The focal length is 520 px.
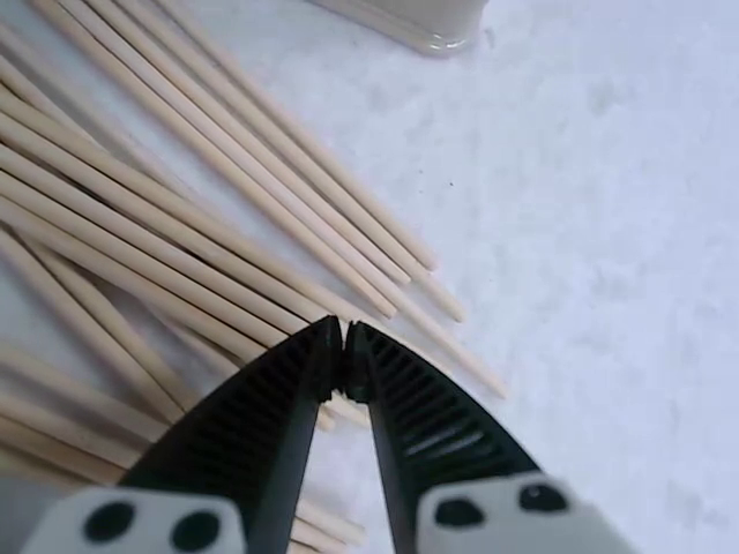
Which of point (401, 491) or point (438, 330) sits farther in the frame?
point (438, 330)

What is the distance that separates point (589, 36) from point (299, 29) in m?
0.132

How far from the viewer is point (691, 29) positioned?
262mm

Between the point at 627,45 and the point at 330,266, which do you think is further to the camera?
the point at 627,45

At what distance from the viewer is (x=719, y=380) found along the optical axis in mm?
206

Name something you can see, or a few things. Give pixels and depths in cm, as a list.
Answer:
- wooden chopsticks [174,208]: 15.6 cm

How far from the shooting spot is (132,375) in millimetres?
144

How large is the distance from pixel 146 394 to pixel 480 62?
0.564ft

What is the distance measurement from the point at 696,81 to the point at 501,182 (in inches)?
5.21

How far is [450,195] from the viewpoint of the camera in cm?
19.3

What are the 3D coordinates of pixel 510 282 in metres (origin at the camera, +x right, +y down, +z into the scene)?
(0.047, 0.002, 0.191)

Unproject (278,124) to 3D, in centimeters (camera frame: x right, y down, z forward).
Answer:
(-3.5, -5.2, 17.6)

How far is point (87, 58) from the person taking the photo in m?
0.168

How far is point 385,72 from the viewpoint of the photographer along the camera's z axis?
197 millimetres

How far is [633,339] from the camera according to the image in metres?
0.199

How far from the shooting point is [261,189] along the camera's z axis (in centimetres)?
16.7

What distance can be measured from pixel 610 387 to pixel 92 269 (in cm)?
17.6

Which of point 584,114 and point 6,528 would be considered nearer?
point 6,528
